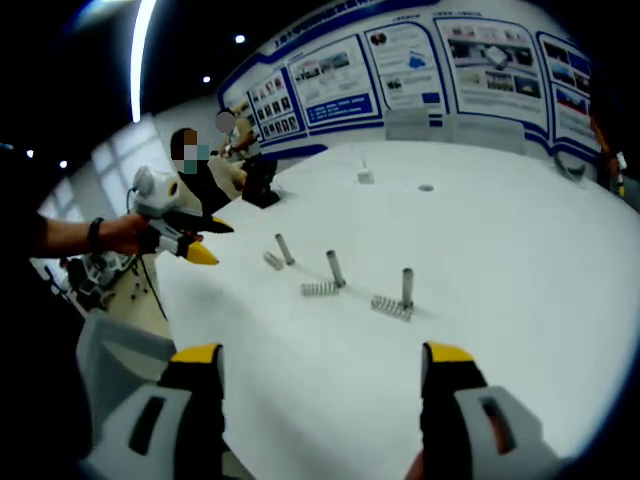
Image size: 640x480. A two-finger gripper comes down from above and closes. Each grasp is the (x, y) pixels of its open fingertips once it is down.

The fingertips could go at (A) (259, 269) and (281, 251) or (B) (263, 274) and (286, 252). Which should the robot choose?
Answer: A

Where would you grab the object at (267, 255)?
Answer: [[259, 270], [282, 251]]

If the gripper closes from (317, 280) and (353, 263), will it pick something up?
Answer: Yes

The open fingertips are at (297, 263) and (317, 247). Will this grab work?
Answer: No

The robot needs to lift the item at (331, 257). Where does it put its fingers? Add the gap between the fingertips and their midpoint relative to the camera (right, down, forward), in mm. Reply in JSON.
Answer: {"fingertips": [[320, 278], [342, 259]], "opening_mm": 43, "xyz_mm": [12, 28, 280]}

